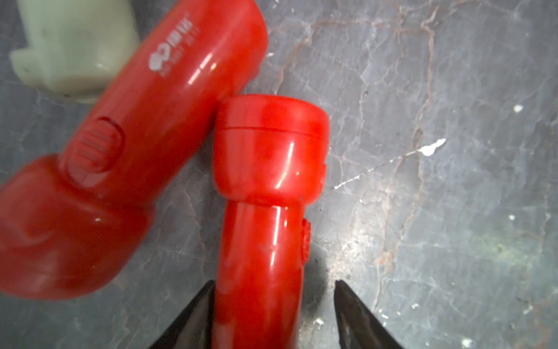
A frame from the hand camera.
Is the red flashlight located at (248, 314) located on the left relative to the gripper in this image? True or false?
True.

